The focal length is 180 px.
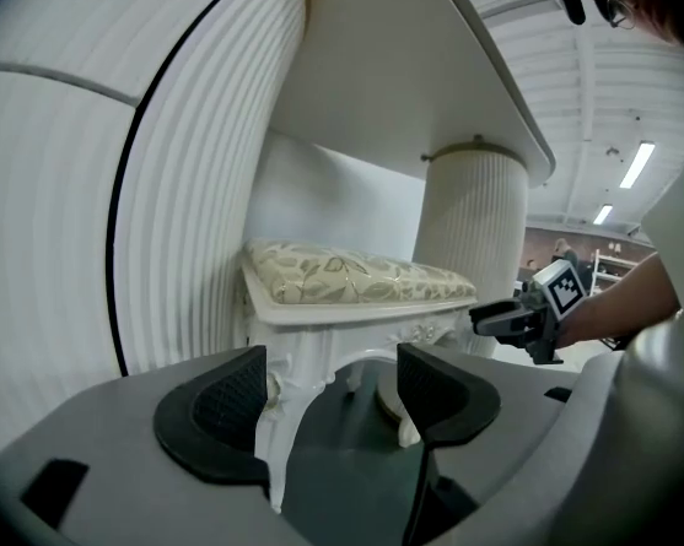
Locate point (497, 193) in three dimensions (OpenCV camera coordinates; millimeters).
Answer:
(333, -162, 309)

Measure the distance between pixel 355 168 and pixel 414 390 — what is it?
677 millimetres

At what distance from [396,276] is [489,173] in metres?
0.386

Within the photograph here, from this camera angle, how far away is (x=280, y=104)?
1.021ft

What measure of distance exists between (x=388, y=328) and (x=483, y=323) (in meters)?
0.189

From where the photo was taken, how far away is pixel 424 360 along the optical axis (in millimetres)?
68

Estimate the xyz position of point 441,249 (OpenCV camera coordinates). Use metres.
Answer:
(0.236, -0.053, 0.411)

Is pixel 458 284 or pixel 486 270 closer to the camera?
pixel 458 284

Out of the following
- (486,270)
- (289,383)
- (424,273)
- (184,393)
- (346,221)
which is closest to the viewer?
(184,393)

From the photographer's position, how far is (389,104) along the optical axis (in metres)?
0.282

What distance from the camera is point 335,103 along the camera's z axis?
301 mm

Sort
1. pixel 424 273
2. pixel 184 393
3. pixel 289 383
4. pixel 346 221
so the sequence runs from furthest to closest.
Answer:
1. pixel 346 221
2. pixel 424 273
3. pixel 289 383
4. pixel 184 393

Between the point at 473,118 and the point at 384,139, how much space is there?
0.748 ft

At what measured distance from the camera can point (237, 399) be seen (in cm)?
5.7

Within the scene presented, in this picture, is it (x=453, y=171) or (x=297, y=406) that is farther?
(x=453, y=171)

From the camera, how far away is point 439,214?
16.28 inches

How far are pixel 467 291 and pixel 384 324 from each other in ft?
0.549

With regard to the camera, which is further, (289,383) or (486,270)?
(486,270)

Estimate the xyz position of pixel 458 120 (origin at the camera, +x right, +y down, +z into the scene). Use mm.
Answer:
(245, -304, 275)

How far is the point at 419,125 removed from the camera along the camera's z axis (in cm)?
32.9

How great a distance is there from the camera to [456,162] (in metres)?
0.362

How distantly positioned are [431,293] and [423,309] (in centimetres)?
2.1

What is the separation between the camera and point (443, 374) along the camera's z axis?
5.6 cm
